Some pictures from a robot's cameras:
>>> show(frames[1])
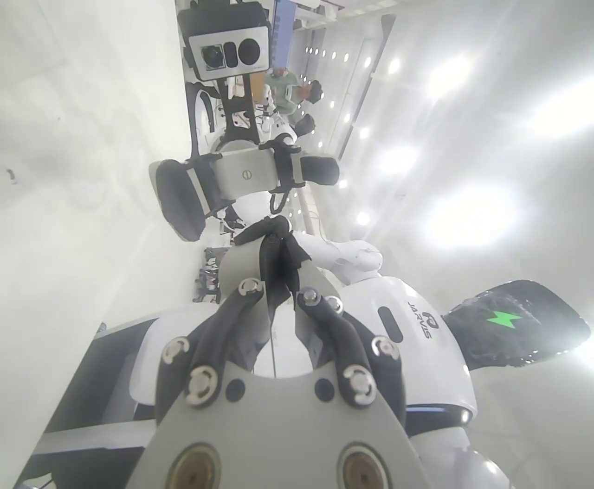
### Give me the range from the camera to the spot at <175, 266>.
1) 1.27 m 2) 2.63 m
2

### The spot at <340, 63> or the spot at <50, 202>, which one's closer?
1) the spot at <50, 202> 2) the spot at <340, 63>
1

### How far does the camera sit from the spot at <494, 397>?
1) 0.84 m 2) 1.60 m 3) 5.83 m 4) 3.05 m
4

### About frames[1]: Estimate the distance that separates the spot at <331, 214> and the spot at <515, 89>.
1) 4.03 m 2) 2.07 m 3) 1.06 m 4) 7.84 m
1

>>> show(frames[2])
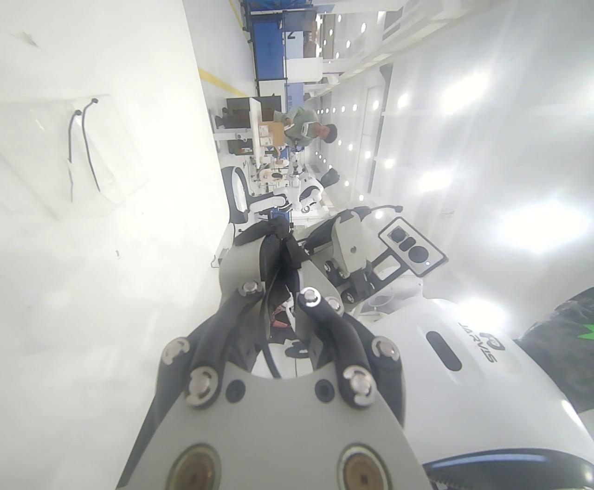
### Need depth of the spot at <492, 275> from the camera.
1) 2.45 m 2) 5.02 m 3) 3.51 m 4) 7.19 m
3

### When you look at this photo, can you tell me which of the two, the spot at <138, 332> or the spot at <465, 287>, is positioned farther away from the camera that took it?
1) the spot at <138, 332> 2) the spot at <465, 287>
2

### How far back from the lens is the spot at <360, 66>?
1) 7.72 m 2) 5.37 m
2

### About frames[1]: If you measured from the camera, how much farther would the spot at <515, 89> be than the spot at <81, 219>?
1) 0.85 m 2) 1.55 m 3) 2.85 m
3

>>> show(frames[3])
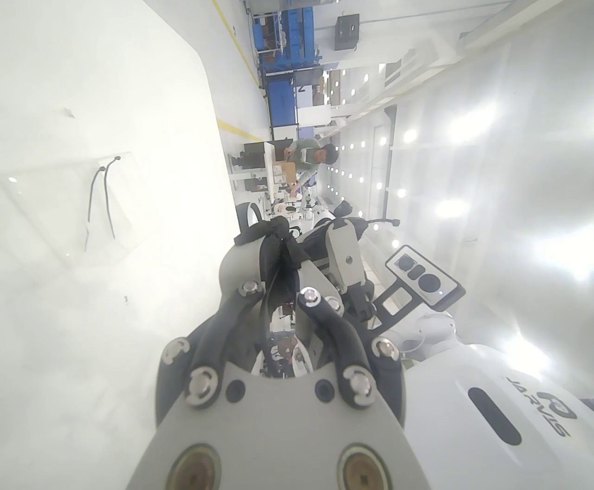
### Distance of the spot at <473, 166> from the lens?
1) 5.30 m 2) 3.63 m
2

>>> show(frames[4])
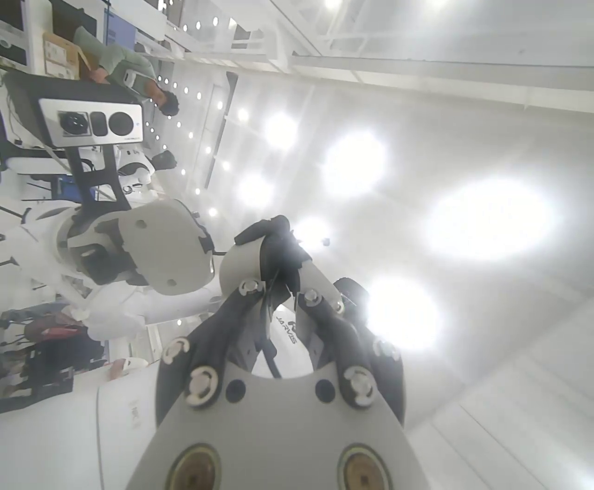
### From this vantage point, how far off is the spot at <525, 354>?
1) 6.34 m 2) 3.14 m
2

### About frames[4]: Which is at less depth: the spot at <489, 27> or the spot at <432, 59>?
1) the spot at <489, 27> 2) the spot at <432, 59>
1

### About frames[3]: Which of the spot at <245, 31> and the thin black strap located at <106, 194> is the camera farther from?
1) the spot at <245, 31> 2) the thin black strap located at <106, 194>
1

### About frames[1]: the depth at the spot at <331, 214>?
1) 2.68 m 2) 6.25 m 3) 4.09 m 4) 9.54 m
2

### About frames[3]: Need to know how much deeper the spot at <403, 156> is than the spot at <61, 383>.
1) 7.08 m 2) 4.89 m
2

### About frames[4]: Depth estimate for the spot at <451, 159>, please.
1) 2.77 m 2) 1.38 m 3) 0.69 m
1

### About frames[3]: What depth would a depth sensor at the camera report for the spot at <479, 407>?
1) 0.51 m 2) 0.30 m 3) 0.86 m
2

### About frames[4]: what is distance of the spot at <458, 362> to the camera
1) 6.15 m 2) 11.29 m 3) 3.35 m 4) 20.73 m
3

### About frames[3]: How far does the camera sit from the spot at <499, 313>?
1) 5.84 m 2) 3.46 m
2

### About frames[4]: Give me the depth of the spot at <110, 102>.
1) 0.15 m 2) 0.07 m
1

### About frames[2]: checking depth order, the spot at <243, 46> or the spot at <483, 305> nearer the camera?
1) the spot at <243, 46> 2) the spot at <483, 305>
2

